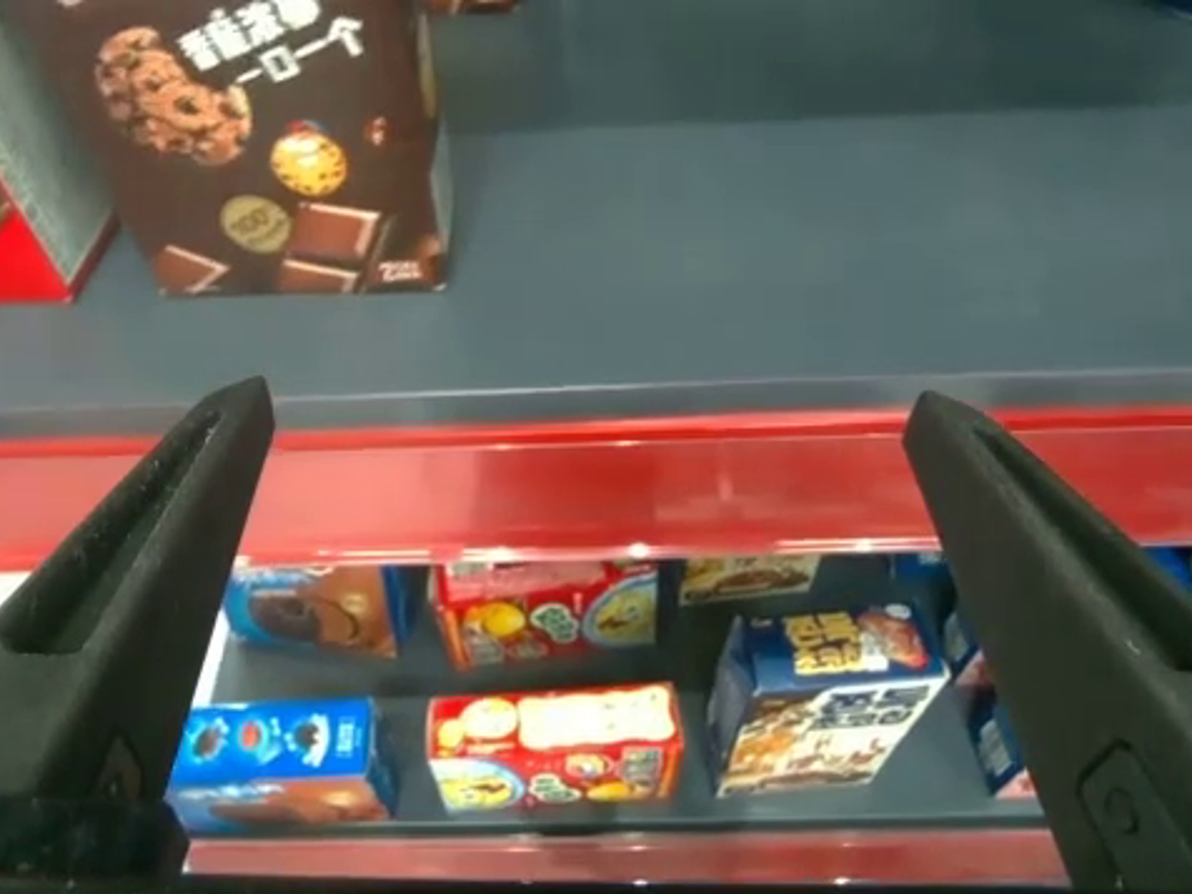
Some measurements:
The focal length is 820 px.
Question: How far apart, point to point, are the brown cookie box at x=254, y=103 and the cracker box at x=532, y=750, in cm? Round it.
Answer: 36 cm

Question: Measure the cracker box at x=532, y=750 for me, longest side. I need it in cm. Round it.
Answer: 14 cm

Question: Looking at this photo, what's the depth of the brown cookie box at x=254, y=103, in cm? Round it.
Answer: 19 cm

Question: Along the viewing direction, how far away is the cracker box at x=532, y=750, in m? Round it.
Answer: 0.45 m

